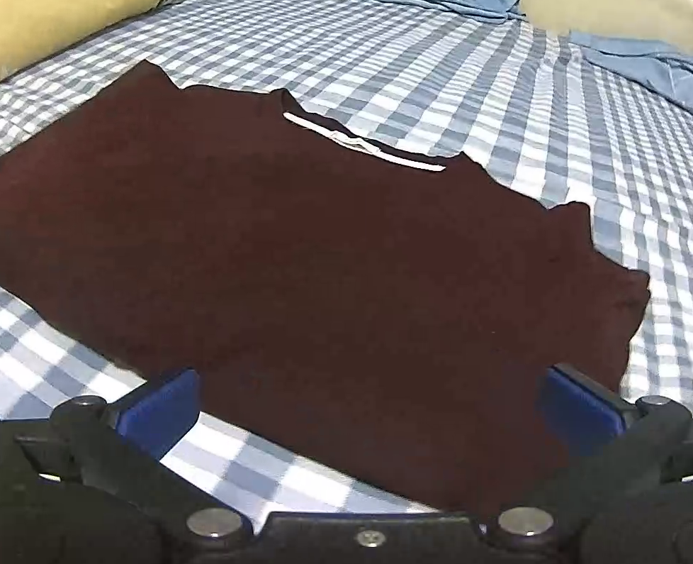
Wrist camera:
The real-world distance between the spot at pixel (621,362) and the spot at pixel (322,248) is approximately 23.1cm.
In this photo, of the spot at pixel (61,457) and the spot at pixel (212,76), the one closer to the camera is the spot at pixel (61,457).
The spot at pixel (230,347) lies at roughly 30.7cm from the camera.
The front-to-back separation from the spot at pixel (621,362) back to the spot at pixel (363,62) is 39.5cm.
The spot at pixel (322,248) has a depth from the camera of 39.0cm.
The real-world distance between the spot at pixel (212,76) and the spot at pixel (363,62) is approximately 22.9cm.
The estimated depth of the spot at pixel (211,487) from the camera is 24.8cm.
